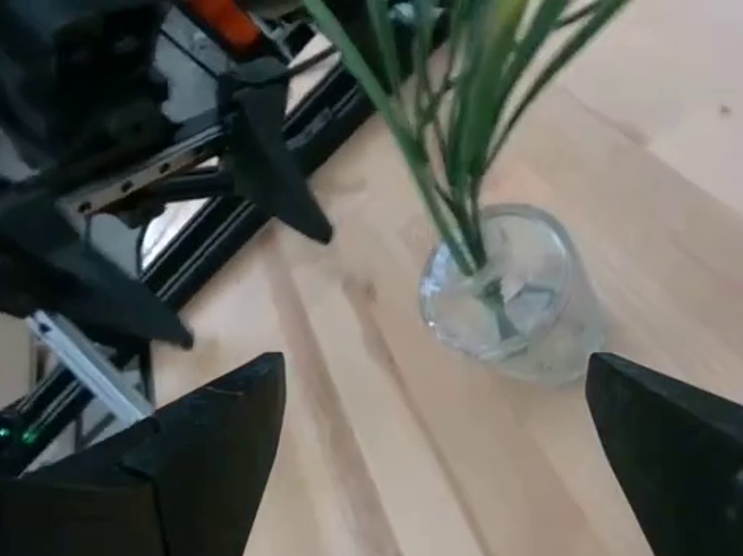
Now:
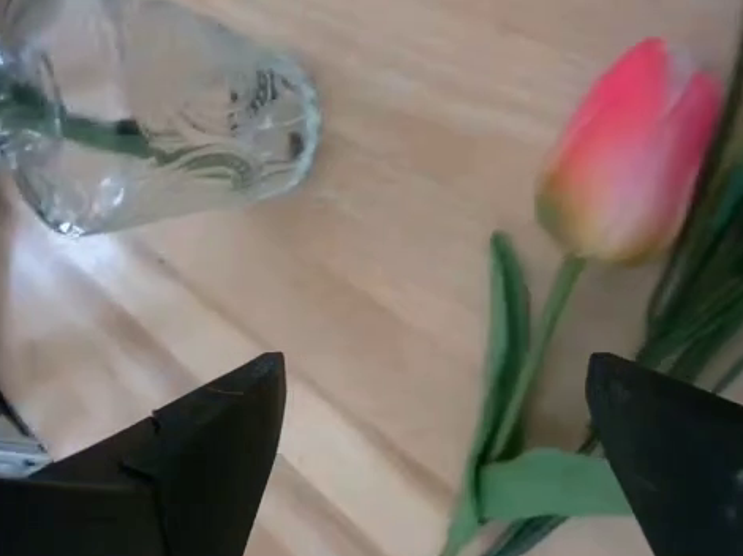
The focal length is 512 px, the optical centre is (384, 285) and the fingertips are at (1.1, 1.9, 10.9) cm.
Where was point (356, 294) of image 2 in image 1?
[559, 487]
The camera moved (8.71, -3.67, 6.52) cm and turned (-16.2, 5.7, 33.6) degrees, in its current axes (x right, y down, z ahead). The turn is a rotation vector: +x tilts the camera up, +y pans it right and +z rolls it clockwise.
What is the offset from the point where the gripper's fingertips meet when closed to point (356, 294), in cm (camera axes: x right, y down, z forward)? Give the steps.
Same point in image 1: (559, 487)
Lens distortion: small
Without the rotation = (559, 487) rotated by (16.2, -5.7, -33.6) degrees = (537, 232)
Shift in x = 537 - 356 = 181 px
Pixels from centre = 537 - 384 = 153 px
Depth = (focal length × move right - pixels from centre × move ahead) / shift = (512 × 8.71 - 153 × 6.52) / 181 = (4459.52 - 997.56) / 181 = 3461.96 / 181 = 19.1 cm
Right of the camera = (x - centre x) × depth / focal length = (356 - 384) × 19.1 / 512 = -1.0 cm
Down from the camera = (y - centre y) × depth / focal length = (294 - 285) × 19.1 / 512 = 0.3 cm
From the fingertips = (right, down, depth) - fingertips = (-1.0, 0.3, 19.1) - (1.1, 1.9, 10.9) = (-2.1, -1.6, 8.2) cm
Between the fingers? no
